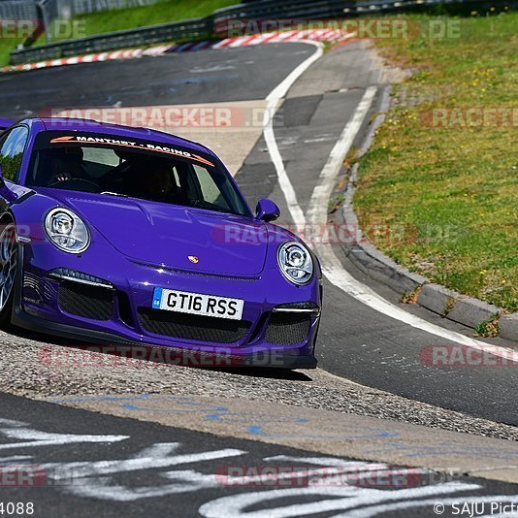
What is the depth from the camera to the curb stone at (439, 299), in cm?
2004.7
